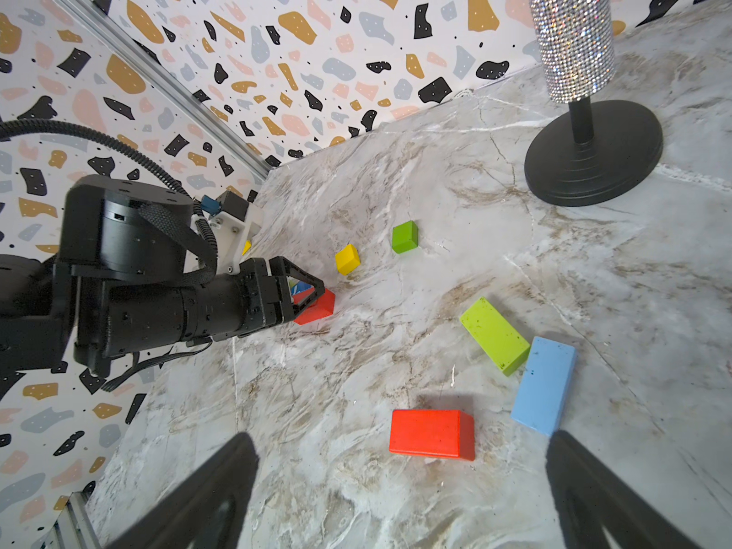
With a dark bar growing down from the image's top, would the lime green brick at pixel (494, 335) stay uncovered longer than the red brick at pixel (430, 435)?
No
Tap the light blue brick at pixel (545, 384) on its side nearest the red brick at pixel (430, 435). Does it scoot right or left as the camera sees it?
Right
Scanning sideways across the image, starting from which edge, right or left, would the lime green brick at pixel (494, 335) turn up sooner?
Right
If the camera swivels sideways, in which direction, left or right, is the lime green brick at pixel (494, 335) lost before it is ever centred?
Left
For the light blue brick at pixel (545, 384) to be deleted by the crop, which half of the frame should be trimmed off, left or right?
Right
